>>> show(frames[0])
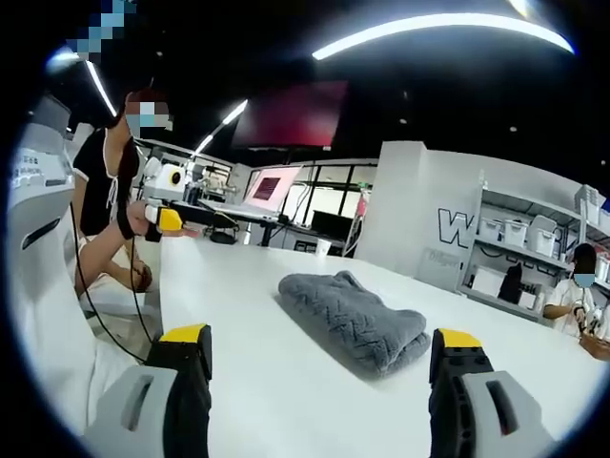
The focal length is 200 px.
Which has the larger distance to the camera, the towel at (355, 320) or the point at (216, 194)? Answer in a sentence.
In terms of distance to the camera, between the towel at (355, 320) and the point at (216, 194) the larger belongs to the point at (216, 194).

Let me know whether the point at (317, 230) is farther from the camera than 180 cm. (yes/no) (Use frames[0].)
yes

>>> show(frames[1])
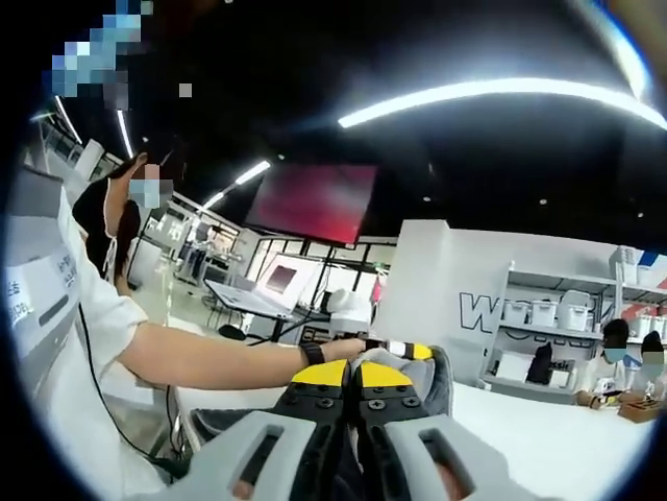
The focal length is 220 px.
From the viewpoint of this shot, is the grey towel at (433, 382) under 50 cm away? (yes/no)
yes

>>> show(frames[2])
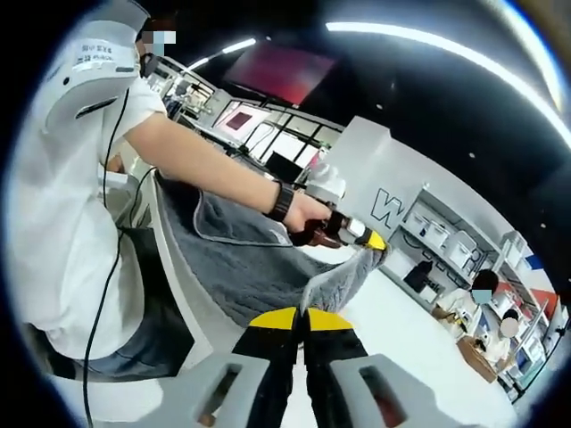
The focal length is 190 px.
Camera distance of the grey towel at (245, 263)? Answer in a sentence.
From where the picture was taken, the grey towel at (245, 263) is about 27 cm away.

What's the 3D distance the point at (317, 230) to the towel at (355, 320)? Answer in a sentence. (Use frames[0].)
A string stretched from the point at (317, 230) to the towel at (355, 320) would measure 376 cm.

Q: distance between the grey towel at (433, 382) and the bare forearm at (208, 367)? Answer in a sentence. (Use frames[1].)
The real-world distance between the grey towel at (433, 382) and the bare forearm at (208, 367) is approximately 34 cm.

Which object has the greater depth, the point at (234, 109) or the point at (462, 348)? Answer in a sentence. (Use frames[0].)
Of the two, the point at (234, 109) and the point at (462, 348), the farther is the point at (234, 109).

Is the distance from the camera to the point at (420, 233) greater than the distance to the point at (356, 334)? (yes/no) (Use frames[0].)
yes

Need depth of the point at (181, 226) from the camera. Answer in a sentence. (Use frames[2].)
From where the picture was taken, the point at (181, 226) is about 23 cm away.

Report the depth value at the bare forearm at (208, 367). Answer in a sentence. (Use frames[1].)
The camera sees the bare forearm at (208, 367) at a depth of 20 cm.

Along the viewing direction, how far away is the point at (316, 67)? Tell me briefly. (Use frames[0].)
The depth of the point at (316, 67) is 186 cm.

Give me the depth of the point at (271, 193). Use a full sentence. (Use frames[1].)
The distance from the camera to the point at (271, 193) comes out to 98 cm.

